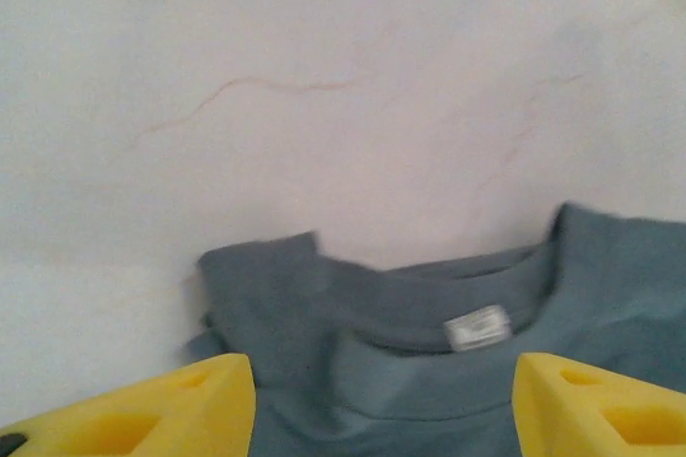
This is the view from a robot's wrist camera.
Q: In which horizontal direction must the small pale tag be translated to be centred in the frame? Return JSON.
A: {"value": "left"}
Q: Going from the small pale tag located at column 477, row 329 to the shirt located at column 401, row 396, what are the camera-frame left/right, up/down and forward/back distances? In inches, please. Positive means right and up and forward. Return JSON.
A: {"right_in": -1.4, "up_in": -0.7, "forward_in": -1.1}
